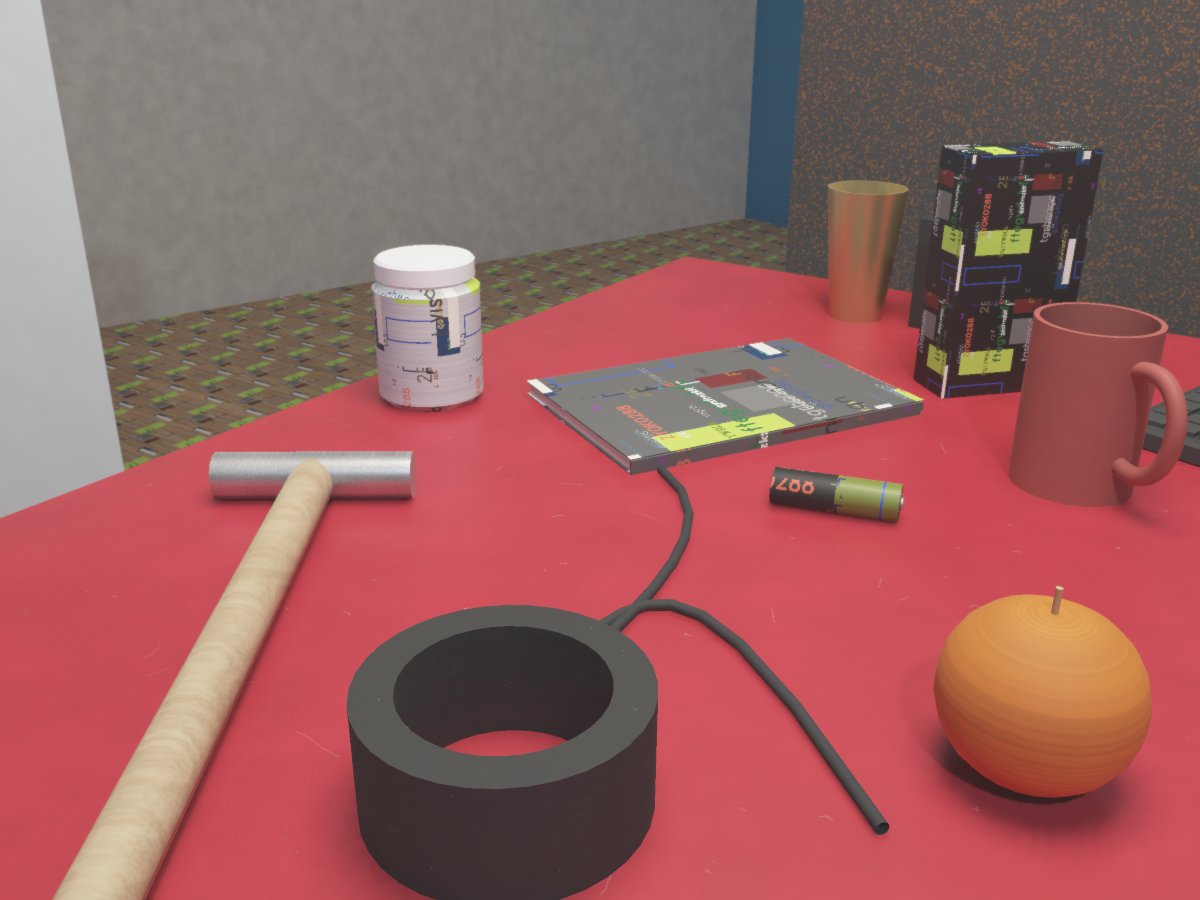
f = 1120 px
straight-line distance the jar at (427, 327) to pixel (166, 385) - 2.690 metres
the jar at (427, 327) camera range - 0.728 metres
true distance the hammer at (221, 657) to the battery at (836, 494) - 0.328 metres
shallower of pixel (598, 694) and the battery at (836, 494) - Pixel (598, 694)
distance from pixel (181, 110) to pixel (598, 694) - 3.671 metres
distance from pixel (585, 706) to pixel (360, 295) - 3.785 metres
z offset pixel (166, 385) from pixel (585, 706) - 2.751 metres
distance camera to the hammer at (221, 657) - 0.445 metres
